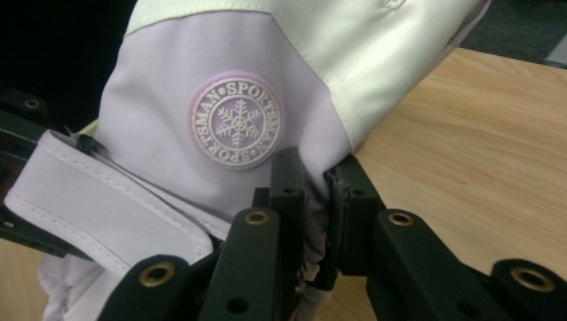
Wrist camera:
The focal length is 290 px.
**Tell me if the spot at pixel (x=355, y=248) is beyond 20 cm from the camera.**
no

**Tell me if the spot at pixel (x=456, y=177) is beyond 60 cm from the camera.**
no

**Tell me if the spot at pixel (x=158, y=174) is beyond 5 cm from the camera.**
yes

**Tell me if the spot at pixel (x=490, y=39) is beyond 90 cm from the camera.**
yes

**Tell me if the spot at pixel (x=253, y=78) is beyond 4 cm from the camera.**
yes

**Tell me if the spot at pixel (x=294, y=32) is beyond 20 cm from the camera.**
no

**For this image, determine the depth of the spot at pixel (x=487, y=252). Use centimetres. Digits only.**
23

